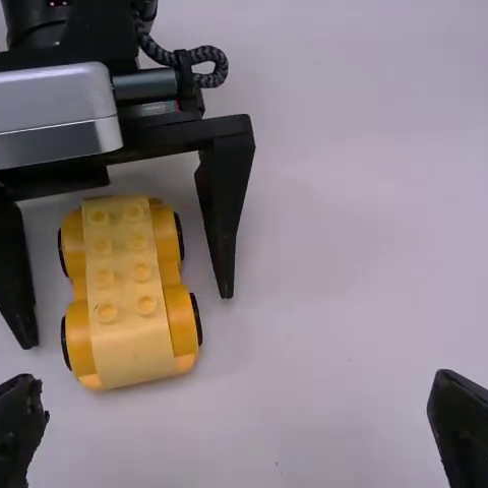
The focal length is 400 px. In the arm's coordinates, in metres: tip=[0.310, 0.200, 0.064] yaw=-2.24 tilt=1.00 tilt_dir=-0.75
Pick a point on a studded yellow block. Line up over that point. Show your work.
Studded yellow block: at (131, 325)
Where the gripper would land: (209, 439)
Gap right in the picture ~ -0.035 m
Gap up in the picture ~ 0.038 m
Picture right, in the arm's axes = (cos(yaw), sin(yaw)) = (cos(-2.24), sin(-2.24)) = (-0.620, -0.784)
Picture up, in the arm's axes = (-sin(yaw), cos(yaw)) = (0.784, -0.620)
Move = gap right * picture right + gap up * picture up = -0.035 * (-0.620, -0.784) + 0.038 * (0.784, -0.620) = (0.051, 0.004) m
New position = tip + move = (0.310, 0.200) + (0.051, 0.004) = (0.361, 0.204) m
Distance to move = sqrt(0.051**2 + 0.004**2) = 0.051 m
Lined up before moving (within 0.02 m)? 0.051 >= 0.02, so no
